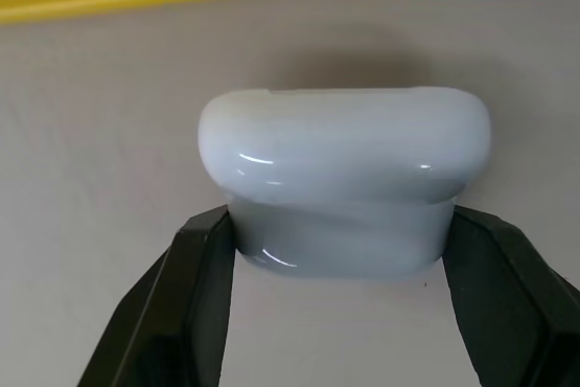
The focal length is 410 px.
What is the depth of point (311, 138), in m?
0.07
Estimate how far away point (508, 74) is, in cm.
9.0
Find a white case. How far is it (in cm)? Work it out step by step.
Pixel: (343, 180)
Opposite edges: (217, 185), (469, 181)
Span in the image = √((469 − 217)² + (185 − 181)²) = 252 px
Real span ≈ 4.7 cm
Distance from the camera = focal length × real span / span in the image = 410 × 4.7 / 252 = 7.6 cm
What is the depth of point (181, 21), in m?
0.09
